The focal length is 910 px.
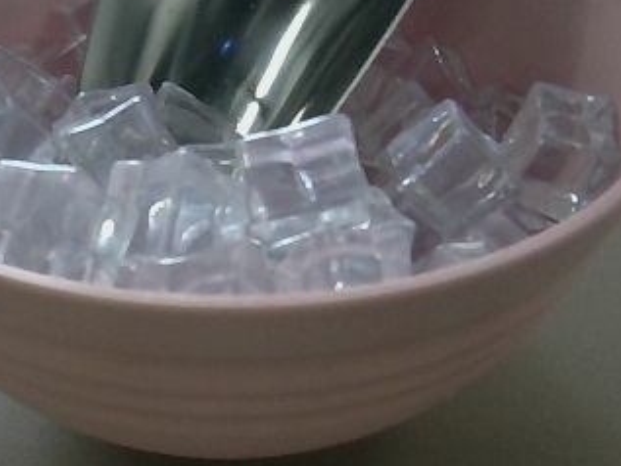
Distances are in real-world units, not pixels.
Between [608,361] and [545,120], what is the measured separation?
0.086 metres

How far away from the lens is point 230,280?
165mm

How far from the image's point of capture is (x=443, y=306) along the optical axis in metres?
0.153

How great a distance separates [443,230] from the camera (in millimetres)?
223

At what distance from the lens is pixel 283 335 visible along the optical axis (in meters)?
0.138

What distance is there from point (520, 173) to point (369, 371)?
0.088m

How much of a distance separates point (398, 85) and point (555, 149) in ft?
0.192

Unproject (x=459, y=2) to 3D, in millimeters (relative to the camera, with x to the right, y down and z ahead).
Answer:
(42, -65, 271)

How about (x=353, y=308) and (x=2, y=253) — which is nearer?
(x=353, y=308)

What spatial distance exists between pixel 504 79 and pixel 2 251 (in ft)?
0.498

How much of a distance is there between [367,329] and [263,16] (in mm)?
123

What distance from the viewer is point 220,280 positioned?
16.5 cm

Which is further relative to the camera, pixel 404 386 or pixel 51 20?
pixel 51 20

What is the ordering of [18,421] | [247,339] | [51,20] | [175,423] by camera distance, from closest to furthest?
[247,339] → [175,423] → [18,421] → [51,20]

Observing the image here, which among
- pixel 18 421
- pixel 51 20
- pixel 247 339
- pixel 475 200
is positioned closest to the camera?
pixel 247 339

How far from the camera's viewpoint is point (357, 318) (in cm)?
14.3

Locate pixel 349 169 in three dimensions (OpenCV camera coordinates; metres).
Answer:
(0.008, -0.013, 0.198)

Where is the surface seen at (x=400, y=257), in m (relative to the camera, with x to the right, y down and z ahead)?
(0.017, 0.005, 0.179)

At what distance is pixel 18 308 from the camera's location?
0.145 meters

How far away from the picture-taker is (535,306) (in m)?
0.179

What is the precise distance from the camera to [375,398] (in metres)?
0.167

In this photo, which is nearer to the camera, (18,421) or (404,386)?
(404,386)

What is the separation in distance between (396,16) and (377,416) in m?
0.112
